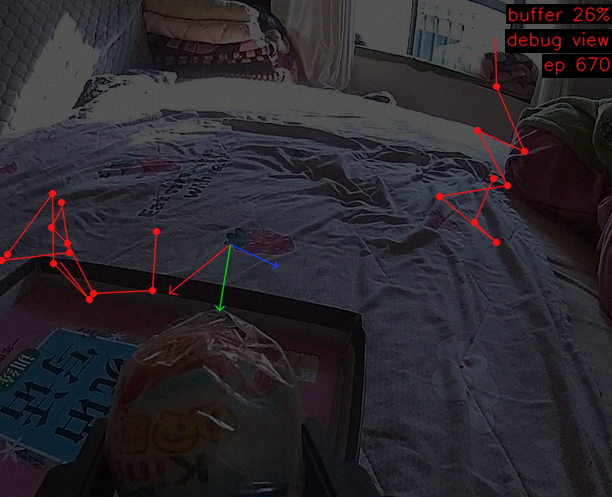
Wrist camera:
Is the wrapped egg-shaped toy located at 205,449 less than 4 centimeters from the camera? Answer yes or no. No
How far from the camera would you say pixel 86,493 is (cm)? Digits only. 6.8
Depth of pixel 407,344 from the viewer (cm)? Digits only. 34.3
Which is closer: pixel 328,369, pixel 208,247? pixel 328,369
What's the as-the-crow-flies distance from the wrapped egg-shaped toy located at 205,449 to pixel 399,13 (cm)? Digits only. 359.3
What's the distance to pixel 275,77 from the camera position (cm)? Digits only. 182.0
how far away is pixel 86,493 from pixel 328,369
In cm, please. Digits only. 23.7
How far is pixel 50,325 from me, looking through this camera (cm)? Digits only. 29.2
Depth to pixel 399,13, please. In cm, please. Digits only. 296.1
